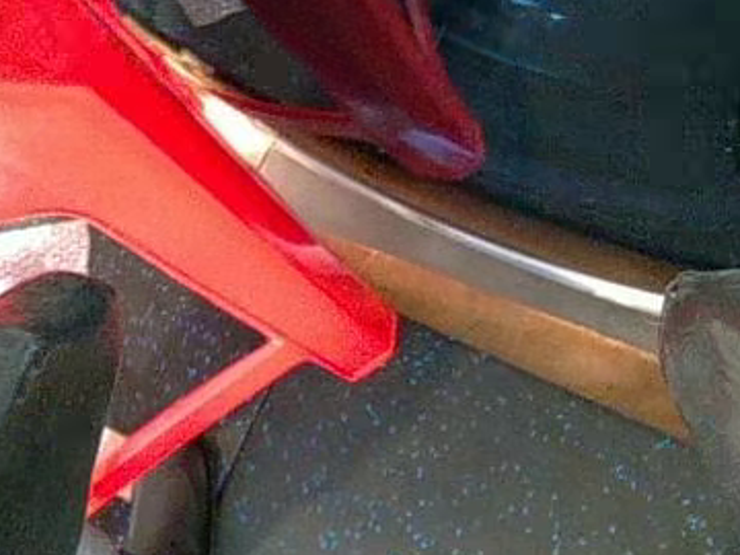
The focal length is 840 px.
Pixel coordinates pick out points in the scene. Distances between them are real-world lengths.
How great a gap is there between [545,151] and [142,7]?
12.23 inches

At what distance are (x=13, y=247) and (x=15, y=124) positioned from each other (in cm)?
47.6

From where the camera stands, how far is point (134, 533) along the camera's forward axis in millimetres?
624

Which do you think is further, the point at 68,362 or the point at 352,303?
the point at 352,303

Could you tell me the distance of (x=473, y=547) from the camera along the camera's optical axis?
610 mm

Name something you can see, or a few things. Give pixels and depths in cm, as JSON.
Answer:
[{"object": "red stool", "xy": [9, 118], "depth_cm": 26.7}]

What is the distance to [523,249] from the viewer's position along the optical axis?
1.976 feet

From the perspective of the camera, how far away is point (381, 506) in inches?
24.67

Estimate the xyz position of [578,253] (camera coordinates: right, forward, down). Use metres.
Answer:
(0.140, 0.586, -0.016)

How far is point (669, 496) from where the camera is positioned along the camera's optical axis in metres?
0.597

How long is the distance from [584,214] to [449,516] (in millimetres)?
236

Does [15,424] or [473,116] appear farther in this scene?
[473,116]

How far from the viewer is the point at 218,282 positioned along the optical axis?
0.426 meters

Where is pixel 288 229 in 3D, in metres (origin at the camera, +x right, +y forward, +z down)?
(-0.044, 0.454, -0.027)

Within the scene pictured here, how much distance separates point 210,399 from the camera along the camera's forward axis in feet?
1.712

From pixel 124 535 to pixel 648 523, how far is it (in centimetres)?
39.0

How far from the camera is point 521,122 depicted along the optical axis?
1.878 feet

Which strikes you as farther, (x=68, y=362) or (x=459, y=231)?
(x=459, y=231)
